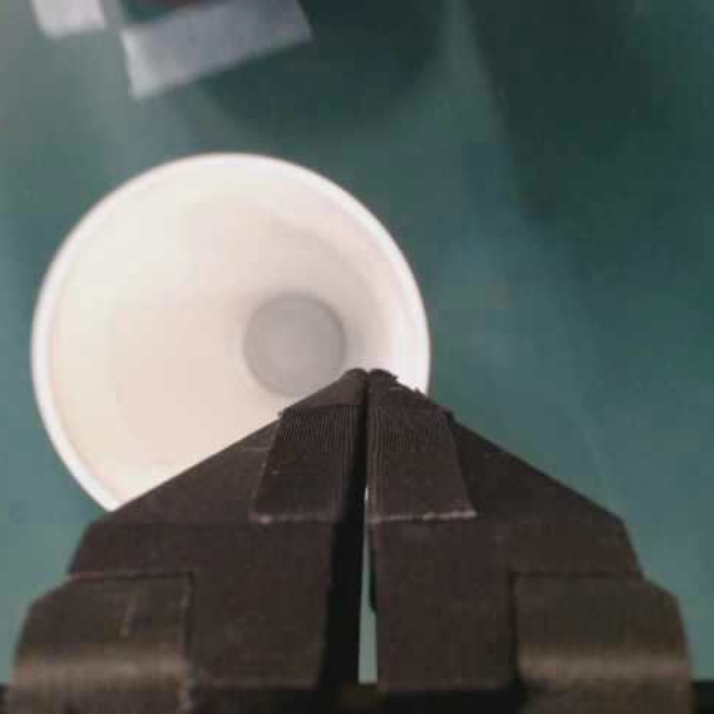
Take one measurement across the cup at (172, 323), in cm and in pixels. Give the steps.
Actual size: about 7.8 cm
Endpoints: (33, 376), (393, 241)
Size in pixels = sqrt((393 - 33)^2 + (376 - 241)^2) = 384 px
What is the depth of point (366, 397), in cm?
14.0
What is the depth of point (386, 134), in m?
0.266
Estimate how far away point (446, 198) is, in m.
0.266
